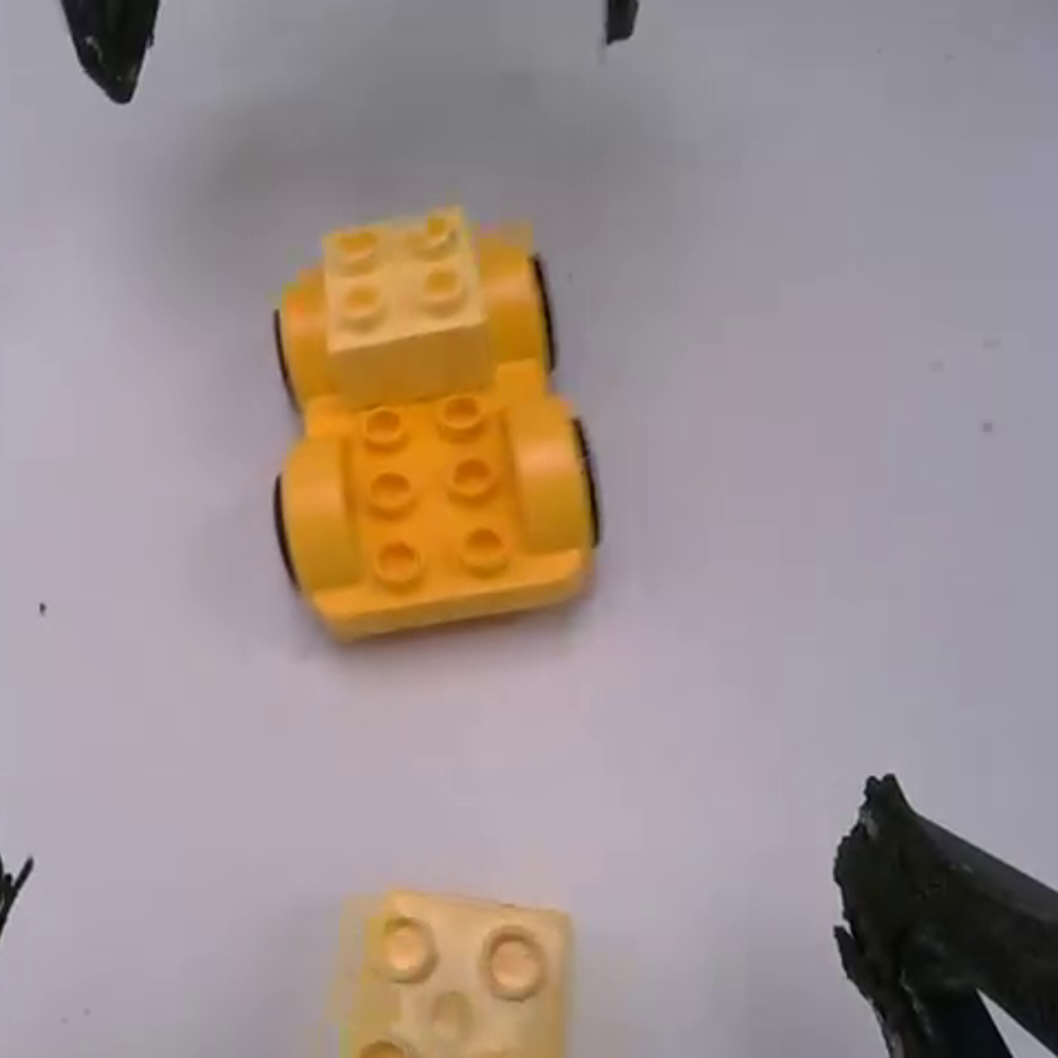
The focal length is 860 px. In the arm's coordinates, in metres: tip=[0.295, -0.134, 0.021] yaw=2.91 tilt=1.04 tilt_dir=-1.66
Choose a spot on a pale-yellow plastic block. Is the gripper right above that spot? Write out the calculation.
Pale-yellow plastic block: at (461, 973)
Spot straight below the gripper: (474, 907)
Error right in the image: about -0.002 m
Error up in the image: about -0.009 m
Image right, in the arm's axes = (cos(yaw), sin(yaw)) = (cos(2.91), sin(2.91)) = (-0.973, 0.230)
Image up, in the arm's axes = (-sin(yaw), cos(yaw)) = (-0.230, -0.973)
Move = error right * image right + error up * image up = -0.002 * (-0.973, 0.230) + (-0.009) * (-0.230, -0.973) = (0.004, 0.008) m
Goal = tip + move = (0.295, -0.134) + (0.004, 0.008) = (0.299, -0.126) m
Length of the move = sqrt(0.004^2 + 0.008^2) = 0.009 m
Lined up (within 0.02 m)? 0.009 < 0.02, so yes
